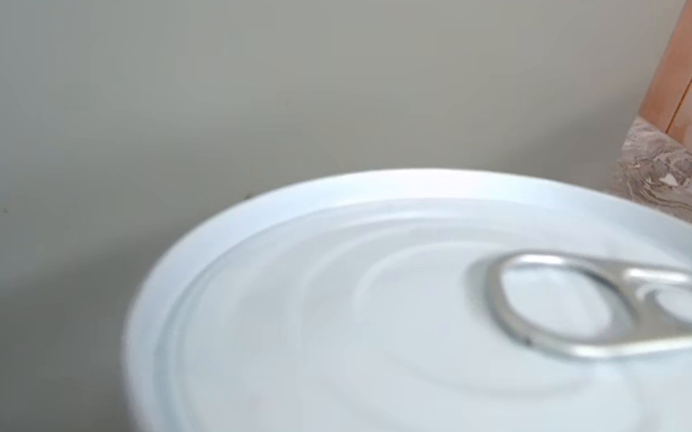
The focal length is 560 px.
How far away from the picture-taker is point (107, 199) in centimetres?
18.8

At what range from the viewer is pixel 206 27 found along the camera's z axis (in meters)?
0.166

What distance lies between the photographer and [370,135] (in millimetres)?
235

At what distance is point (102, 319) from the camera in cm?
22.0

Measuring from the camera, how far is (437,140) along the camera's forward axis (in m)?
0.264

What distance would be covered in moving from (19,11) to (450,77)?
15.7 centimetres

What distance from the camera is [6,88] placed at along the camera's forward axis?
0.151 meters

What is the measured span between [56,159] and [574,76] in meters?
0.252

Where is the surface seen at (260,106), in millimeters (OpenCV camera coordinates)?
(-28, -35, 195)

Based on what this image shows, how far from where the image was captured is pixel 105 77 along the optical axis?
161 mm

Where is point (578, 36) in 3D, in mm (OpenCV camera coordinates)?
(125, -89, 276)

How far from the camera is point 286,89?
0.196 meters

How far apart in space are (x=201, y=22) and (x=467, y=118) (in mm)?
144

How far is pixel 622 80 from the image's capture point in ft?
1.109

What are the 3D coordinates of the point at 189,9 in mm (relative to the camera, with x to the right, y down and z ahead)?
(-43, -54, 160)
